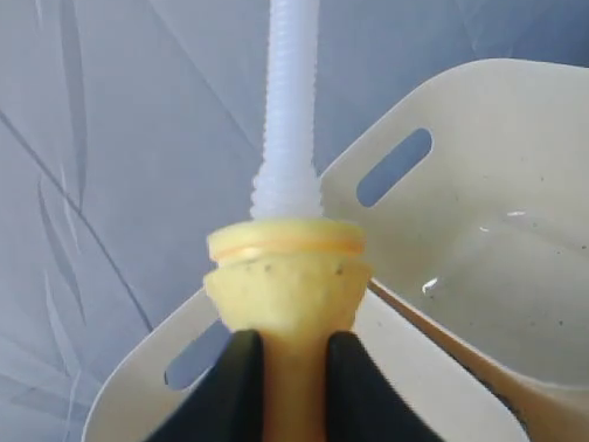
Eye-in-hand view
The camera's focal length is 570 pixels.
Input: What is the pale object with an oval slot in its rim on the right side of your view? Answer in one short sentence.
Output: It is a cream-coloured plastic bin with a handle hole.
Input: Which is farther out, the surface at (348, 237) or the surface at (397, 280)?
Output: the surface at (397, 280)
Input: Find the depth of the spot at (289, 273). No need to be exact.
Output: 0.11 m
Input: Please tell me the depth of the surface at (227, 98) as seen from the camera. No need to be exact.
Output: 0.48 m
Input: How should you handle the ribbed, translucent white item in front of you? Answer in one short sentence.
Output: Hold it gently but securely so that you don't crush or bend its ribbed part.
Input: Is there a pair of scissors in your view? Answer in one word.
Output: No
